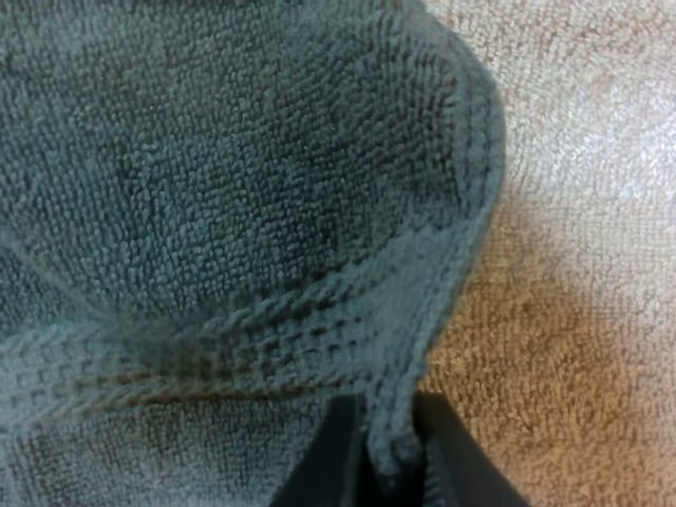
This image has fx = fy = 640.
Of the surface at (599, 54) and the surface at (96, 216), is the latter farther from the camera? (yes/no)
No
The surface at (583, 50) is it farther from camera than the surface at (242, 108)? (yes/no)
Yes
Length of the straight line joining the surface at (518, 100) and the surface at (583, 50), in millimeters? Roughly is fine. Spell it out.
Twenty-eight millimetres
How far is the surface at (599, 54) from the surface at (242, 108), in millimeters? Roughly is fine. Spell it out.
One hundred twelve millimetres
does the surface at (645, 129) sit further than 80 millimetres away from the lens
(yes/no)
Yes
How far away does the surface at (619, 468) sit from the point where this was shot, in millimeters? Roughly is fine. Spell it out.
Two hundred three millimetres
The surface at (645, 129) and the surface at (96, 216): distance, in millimeters? Roughly is fine. Spell it out.
One hundred fifty-seven millimetres
